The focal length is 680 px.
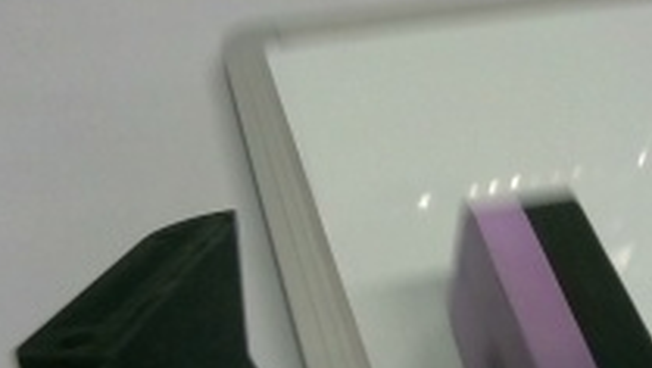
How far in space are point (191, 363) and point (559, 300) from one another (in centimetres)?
8.6

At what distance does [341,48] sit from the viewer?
0.991 ft

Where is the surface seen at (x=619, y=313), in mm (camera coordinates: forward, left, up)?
(135, -62, -27)

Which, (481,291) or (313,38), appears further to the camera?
(313,38)

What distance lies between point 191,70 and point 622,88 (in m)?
0.183

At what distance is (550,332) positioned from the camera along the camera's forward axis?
0.133 metres

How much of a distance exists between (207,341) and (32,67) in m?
0.257

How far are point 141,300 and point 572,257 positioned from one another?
0.103m

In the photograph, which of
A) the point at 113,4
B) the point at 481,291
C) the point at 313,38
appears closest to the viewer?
the point at 481,291

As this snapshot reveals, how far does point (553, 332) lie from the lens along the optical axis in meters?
0.133

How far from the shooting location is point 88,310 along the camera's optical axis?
0.076m

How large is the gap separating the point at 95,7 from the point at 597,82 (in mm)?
234

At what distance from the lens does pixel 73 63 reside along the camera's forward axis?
311mm

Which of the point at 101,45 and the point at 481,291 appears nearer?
the point at 481,291

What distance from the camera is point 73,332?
7.2cm

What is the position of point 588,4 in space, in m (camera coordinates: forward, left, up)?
(0.325, -0.130, 0.090)

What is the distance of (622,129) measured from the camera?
25.7cm

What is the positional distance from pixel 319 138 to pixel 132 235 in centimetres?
7.4

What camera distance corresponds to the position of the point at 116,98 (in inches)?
11.50

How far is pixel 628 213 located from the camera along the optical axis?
225mm

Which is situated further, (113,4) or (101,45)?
(113,4)

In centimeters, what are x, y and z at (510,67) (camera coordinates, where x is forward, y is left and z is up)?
(29.0, -8.0, 5.1)

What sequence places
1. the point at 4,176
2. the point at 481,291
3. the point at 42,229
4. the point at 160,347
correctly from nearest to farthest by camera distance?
the point at 160,347, the point at 481,291, the point at 42,229, the point at 4,176
